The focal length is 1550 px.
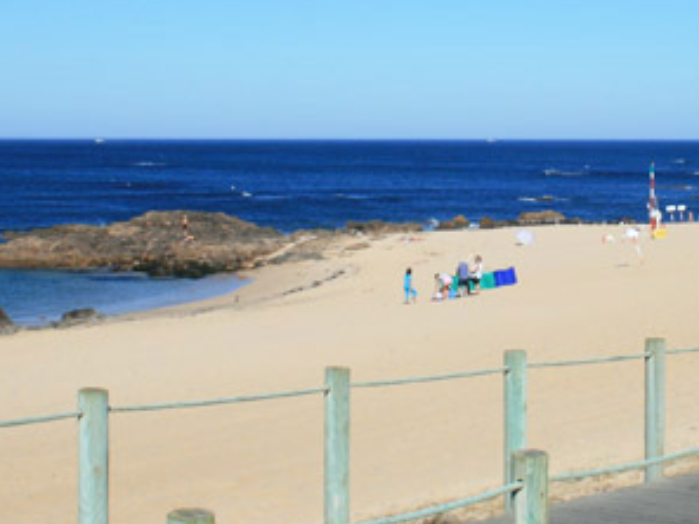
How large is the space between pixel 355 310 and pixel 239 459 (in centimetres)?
1454

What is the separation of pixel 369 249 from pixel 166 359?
25439 millimetres

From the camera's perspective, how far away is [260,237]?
56.5 m

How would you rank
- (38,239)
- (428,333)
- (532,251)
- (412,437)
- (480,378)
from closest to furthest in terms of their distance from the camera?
1. (412,437)
2. (480,378)
3. (428,333)
4. (532,251)
5. (38,239)

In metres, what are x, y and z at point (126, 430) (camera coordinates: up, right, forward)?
(-1.62, -2.10, 15.32)

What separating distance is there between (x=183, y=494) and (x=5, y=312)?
75.7ft

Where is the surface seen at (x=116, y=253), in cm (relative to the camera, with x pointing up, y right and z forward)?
(26, -706, 4930)

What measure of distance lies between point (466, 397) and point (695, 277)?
14785 millimetres

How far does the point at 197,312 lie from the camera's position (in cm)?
3234

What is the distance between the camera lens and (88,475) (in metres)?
6.71

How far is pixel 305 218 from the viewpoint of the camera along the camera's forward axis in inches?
2831

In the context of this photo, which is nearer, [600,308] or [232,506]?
[232,506]

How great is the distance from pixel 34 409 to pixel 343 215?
184ft

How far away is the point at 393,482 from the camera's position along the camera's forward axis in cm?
1219

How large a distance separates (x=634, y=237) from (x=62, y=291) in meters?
14.4

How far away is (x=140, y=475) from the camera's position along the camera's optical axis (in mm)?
13087

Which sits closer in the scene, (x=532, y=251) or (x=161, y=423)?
(x=161, y=423)

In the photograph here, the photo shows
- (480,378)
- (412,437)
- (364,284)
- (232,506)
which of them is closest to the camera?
(232,506)

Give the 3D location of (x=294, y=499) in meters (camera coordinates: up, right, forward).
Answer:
(-1.78, -0.40, 11.82)

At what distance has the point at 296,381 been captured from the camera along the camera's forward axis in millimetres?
18771

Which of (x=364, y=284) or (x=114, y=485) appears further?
(x=364, y=284)

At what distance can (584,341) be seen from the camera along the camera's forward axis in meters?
20.7

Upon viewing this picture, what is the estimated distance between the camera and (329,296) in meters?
33.0
